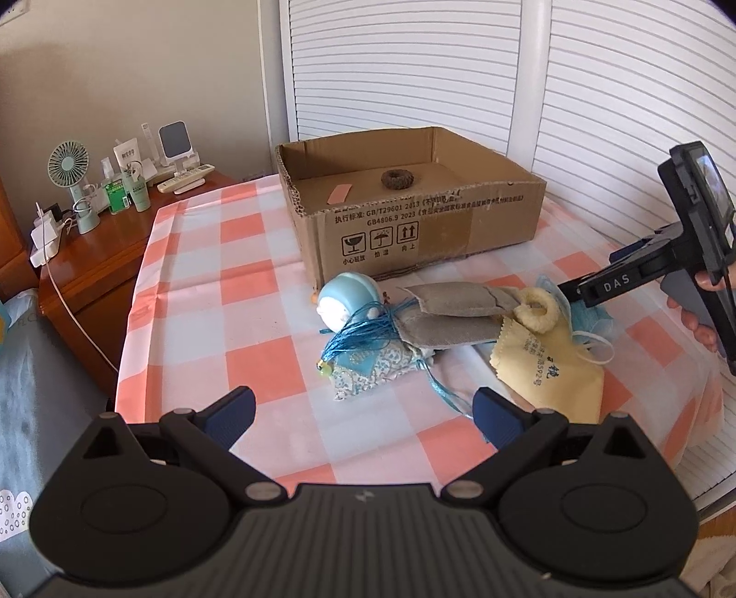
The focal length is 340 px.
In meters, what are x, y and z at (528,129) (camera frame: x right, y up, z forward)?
(0.271, 0.297, 0.463)

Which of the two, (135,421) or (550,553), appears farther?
(135,421)

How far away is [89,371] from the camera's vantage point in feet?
1.709

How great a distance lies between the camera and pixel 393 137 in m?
0.471

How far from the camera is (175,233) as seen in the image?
0.396 m

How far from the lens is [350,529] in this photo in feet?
0.163

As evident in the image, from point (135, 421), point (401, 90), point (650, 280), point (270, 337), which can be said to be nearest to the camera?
point (650, 280)

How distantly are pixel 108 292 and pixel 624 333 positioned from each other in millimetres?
746

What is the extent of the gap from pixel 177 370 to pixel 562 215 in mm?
487

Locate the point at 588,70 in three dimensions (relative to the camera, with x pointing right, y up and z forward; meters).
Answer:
(0.330, 0.352, 0.329)

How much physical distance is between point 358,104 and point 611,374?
2.642 feet

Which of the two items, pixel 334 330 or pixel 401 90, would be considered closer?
pixel 334 330

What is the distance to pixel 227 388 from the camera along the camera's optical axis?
23.3 centimetres

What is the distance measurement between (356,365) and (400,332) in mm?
37

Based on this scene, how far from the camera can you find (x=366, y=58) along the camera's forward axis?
65.0cm

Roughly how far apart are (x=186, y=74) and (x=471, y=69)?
746mm

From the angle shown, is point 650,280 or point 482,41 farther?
point 482,41

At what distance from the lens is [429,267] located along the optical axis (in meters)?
0.327

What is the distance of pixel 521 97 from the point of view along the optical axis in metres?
0.437

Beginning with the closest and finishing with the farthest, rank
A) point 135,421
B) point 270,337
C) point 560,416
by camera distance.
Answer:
point 560,416, point 135,421, point 270,337

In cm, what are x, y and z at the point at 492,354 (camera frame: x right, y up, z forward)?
(9.0, -3.2, 22.8)

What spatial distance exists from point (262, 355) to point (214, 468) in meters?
0.196

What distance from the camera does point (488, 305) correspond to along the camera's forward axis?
0.790 ft
